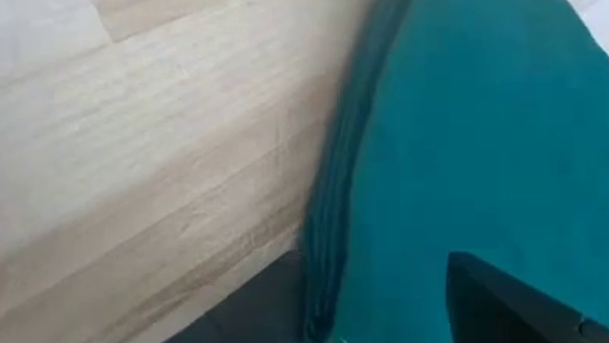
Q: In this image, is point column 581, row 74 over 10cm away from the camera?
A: Yes
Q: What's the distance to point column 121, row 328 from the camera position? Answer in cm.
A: 8.7cm
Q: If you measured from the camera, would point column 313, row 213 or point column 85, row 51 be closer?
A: Point column 85, row 51
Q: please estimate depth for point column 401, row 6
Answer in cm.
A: 13.0cm
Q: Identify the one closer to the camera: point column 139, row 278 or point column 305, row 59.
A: Point column 139, row 278
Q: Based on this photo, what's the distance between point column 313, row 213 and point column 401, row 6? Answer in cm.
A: 6.0cm
